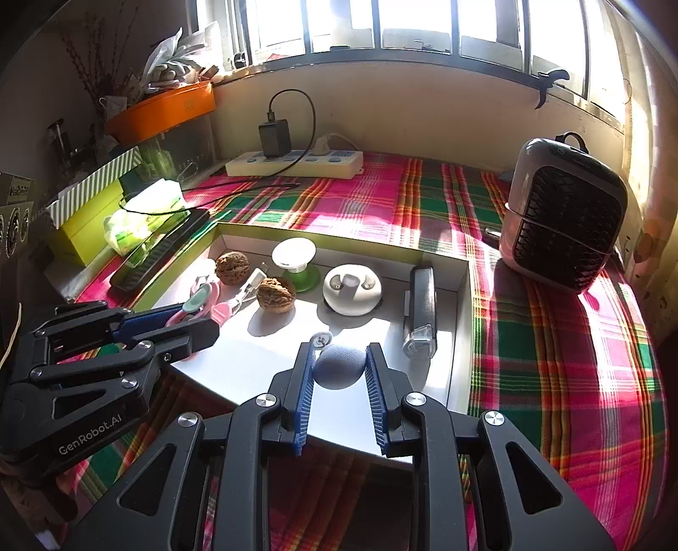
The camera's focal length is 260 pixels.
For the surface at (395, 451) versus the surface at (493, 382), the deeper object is the surface at (493, 382).
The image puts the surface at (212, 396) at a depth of 130 mm.
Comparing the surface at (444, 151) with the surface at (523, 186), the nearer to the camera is the surface at (523, 186).
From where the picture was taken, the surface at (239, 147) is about 535 mm away.
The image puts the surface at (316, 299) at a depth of 207 mm.
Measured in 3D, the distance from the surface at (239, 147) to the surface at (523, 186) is 593 mm.
